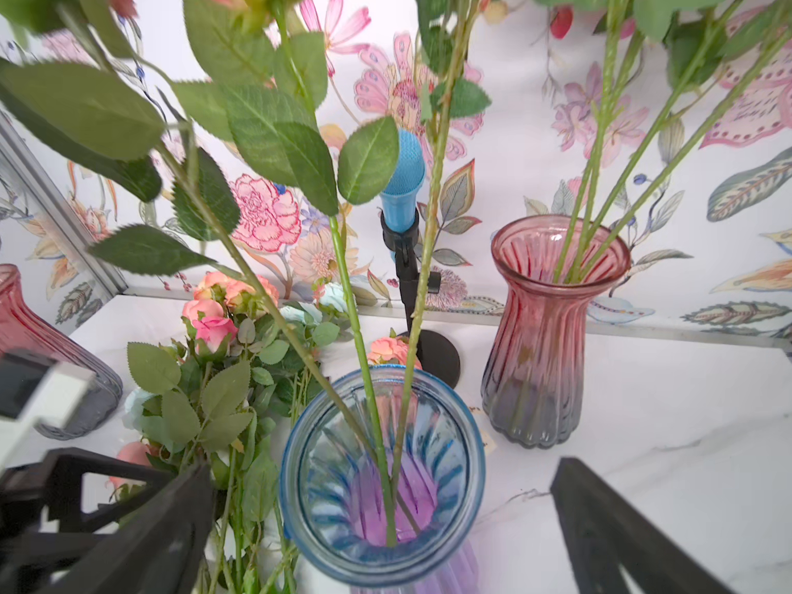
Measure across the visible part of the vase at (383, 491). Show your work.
Real size ≈ 9.3 cm
Edges: (280, 491), (482, 491)
Apparent size = 482 - 280 = 202 px
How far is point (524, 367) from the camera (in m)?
0.32
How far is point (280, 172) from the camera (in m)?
0.18
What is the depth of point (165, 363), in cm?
40.8
